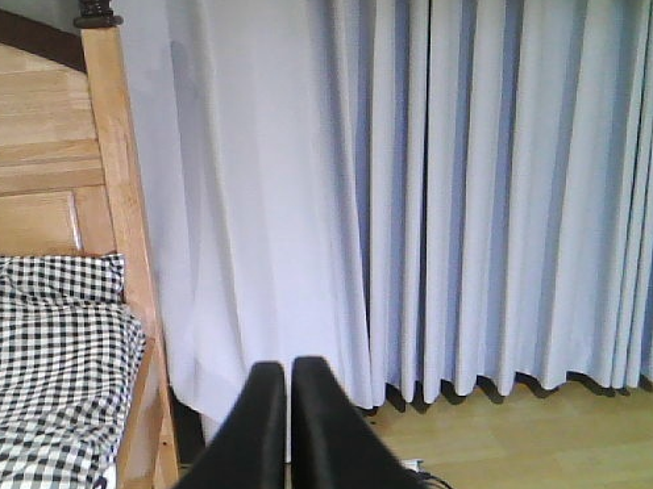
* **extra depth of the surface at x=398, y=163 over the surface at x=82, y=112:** 0.36 meters
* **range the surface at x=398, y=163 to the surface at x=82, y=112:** 0.73 meters
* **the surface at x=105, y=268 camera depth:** 1.27 meters
